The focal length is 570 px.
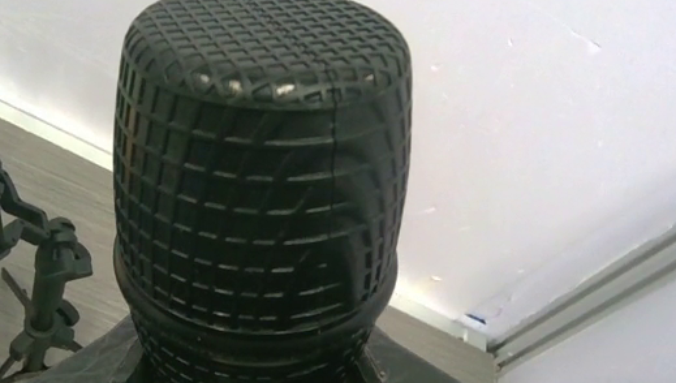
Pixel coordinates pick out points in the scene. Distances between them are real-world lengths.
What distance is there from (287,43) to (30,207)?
243 mm

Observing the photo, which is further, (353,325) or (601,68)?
(601,68)

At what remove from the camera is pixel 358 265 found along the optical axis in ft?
0.281

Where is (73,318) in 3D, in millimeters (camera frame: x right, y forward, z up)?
(-191, 380, -91)

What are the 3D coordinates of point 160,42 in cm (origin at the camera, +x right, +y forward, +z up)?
(-2.4, 7.6, 2.0)

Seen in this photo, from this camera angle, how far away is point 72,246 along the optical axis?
0.946 ft

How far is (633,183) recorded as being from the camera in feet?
1.769

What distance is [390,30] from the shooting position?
0.288 feet

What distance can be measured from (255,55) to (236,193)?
18mm

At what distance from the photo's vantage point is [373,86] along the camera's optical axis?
7.5 centimetres

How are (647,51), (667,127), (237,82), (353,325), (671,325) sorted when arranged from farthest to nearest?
(671,325) > (667,127) > (647,51) > (353,325) > (237,82)

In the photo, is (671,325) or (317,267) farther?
(671,325)

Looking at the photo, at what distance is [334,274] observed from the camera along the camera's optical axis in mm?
83

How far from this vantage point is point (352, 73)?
7.4 cm

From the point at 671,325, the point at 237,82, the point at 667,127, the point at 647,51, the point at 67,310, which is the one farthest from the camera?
the point at 671,325

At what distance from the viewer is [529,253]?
0.615 m

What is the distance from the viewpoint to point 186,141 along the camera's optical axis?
7.1 cm

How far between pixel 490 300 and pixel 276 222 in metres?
0.638

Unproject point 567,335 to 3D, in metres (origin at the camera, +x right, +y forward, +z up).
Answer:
(0.247, 0.638, -0.158)

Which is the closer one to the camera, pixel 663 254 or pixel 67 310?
pixel 67 310

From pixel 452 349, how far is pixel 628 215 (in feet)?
0.751

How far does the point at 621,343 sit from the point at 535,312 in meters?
0.111

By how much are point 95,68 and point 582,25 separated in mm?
430
